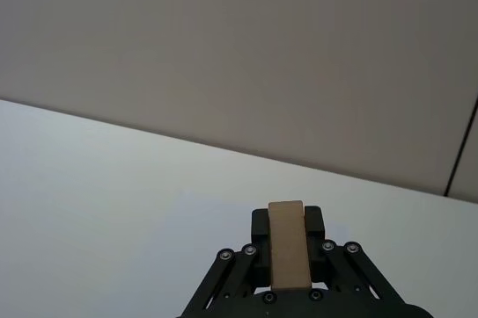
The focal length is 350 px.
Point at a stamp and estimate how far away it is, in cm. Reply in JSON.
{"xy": [287, 242], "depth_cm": 15.4}
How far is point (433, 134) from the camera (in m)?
0.40
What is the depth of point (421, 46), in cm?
35.4
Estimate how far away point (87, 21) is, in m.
0.48
